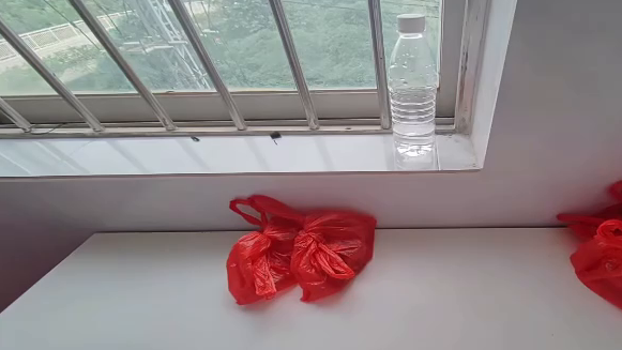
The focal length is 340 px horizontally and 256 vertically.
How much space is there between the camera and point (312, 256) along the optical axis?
1.645 feet

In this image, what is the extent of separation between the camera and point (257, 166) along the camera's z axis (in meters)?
0.74

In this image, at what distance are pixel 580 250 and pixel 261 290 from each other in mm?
475

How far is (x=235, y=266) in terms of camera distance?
0.52 meters

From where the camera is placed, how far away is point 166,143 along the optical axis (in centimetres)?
76.5

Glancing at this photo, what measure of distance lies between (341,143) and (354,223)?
0.22 m

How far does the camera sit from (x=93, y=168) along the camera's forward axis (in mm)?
872

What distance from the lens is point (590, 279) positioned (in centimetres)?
37.7

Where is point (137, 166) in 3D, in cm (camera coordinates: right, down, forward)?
(-33.4, -1.0, 83.7)

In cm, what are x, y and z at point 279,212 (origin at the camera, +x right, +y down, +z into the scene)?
(-4.9, 8.3, 58.6)

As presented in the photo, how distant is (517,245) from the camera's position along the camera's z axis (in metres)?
0.50

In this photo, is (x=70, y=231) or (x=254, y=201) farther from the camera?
(x=70, y=231)

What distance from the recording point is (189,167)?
79.9cm

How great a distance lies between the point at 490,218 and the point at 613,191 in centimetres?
20.7

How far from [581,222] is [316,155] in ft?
1.67

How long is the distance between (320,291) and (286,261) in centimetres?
8.6

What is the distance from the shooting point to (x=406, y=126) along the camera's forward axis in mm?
498

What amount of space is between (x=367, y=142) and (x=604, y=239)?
1.457ft

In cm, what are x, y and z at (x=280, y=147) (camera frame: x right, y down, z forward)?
(-5.1, -6.4, 70.9)
